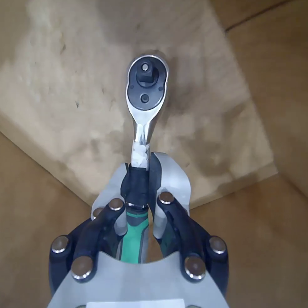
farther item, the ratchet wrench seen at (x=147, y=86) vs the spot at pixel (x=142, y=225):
the spot at pixel (x=142, y=225)
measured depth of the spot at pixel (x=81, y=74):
12.7 centimeters
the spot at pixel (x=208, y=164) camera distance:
17.0 centimeters
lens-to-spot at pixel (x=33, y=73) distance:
12.3 centimeters
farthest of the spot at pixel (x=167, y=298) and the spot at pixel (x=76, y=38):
the spot at pixel (x=76, y=38)
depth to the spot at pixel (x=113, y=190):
9.6 centimeters
